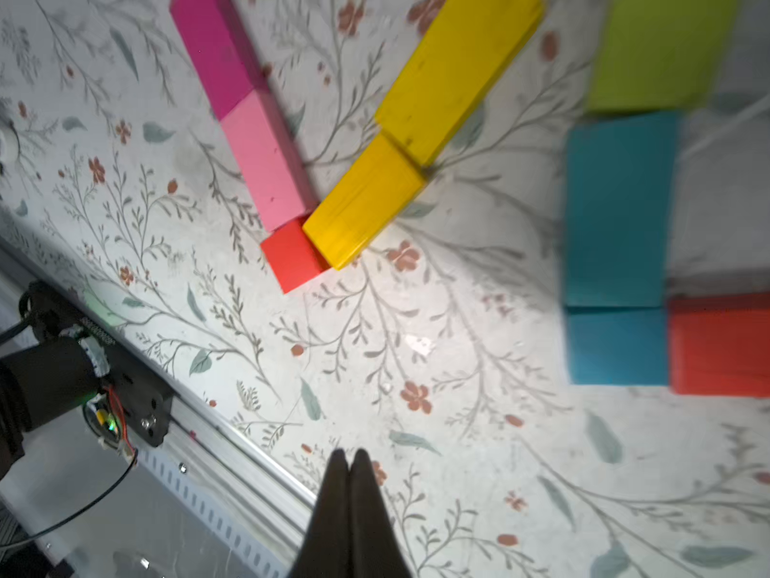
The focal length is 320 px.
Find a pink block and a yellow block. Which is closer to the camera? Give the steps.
Pink block: at (263, 147), depth: about 16.4 cm
Yellow block: at (478, 34), depth: about 11.6 cm
Compare the depths: 11.6 < 16.4
Closer to the camera: yellow block
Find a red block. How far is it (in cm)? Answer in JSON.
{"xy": [721, 338], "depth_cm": 10.8}
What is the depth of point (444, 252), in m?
0.154
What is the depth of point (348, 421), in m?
0.204
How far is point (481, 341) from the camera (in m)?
0.156
